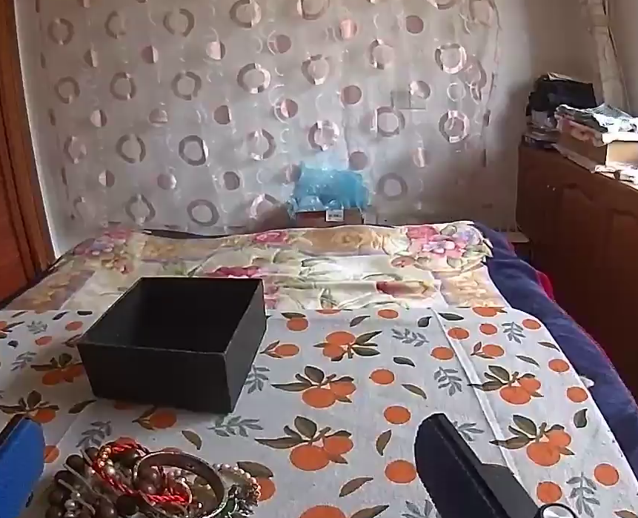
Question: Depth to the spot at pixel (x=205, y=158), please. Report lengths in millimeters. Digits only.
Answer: 2129

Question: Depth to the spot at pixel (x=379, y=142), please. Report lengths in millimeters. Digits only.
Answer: 2127

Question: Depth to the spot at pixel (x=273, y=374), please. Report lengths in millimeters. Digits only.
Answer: 377

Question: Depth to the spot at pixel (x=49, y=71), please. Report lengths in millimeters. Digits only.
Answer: 1909

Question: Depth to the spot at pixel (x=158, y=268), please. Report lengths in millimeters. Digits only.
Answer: 1354

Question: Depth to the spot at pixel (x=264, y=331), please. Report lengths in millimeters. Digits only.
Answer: 428

